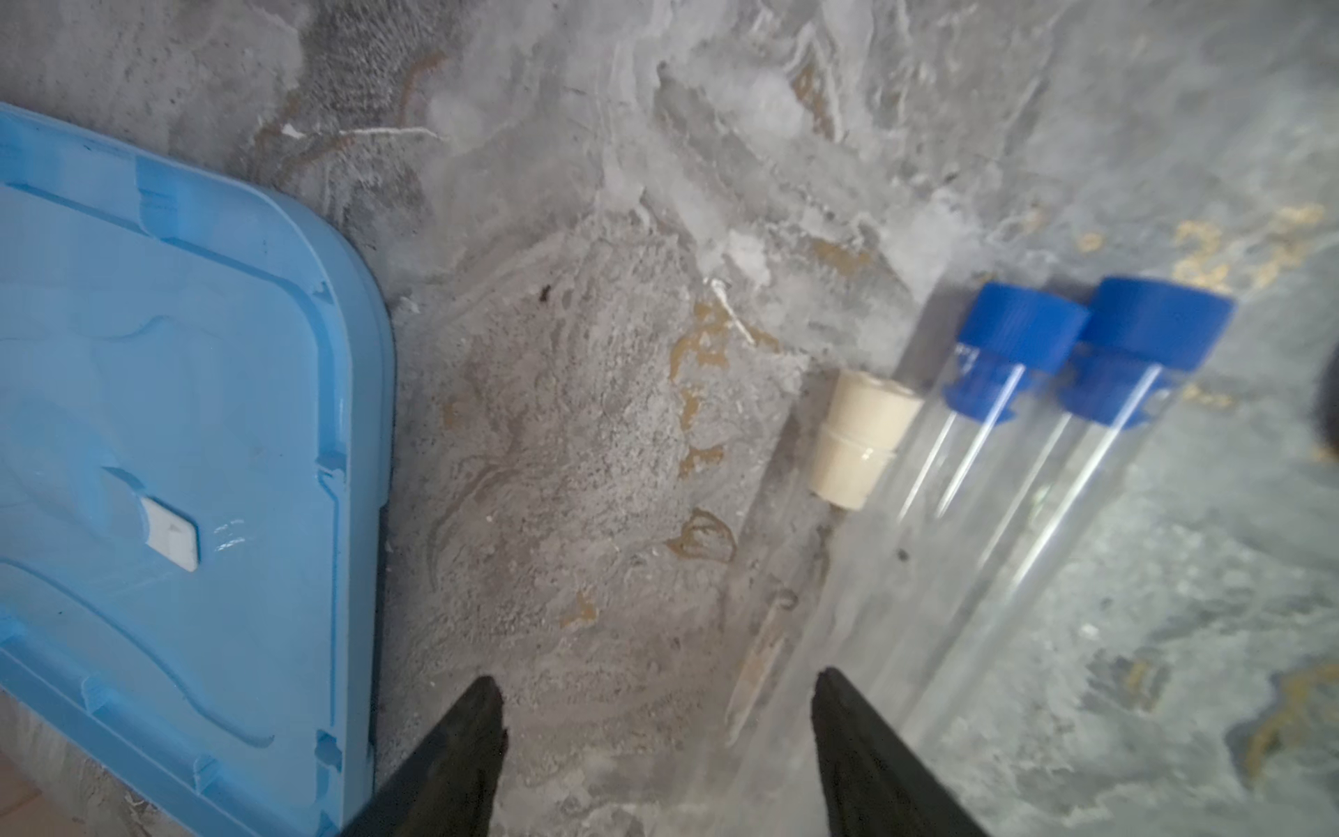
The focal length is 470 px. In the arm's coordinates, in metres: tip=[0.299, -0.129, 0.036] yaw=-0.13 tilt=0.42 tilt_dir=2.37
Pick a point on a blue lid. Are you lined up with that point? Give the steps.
Blue lid: pixel (1160, 321)
Going straight down, the gripper lands at: (687, 621)
Offset right in the picture ~ 0.075 m
Offset up in the picture ~ 0.070 m
Picture right, in the arm's axes = (cos(yaw), sin(yaw)) = (cos(-0.13), sin(-0.13)) = (0.992, -0.130)
Picture up, in the arm's axes = (-sin(yaw), cos(yaw)) = (0.130, 0.992)
Move = offset right * picture right + offset up * picture up = 0.075 * (0.992, -0.130) + 0.070 * (0.130, 0.992) = (0.083, 0.060) m
Goal = tip + move = (0.299, -0.129) + (0.083, 0.060) = (0.382, -0.069) m
Length of the move = sqrt(0.083**2 + 0.060**2) = 0.102 m
Lined up (within 0.02 m)? 0.102 >= 0.02, so no
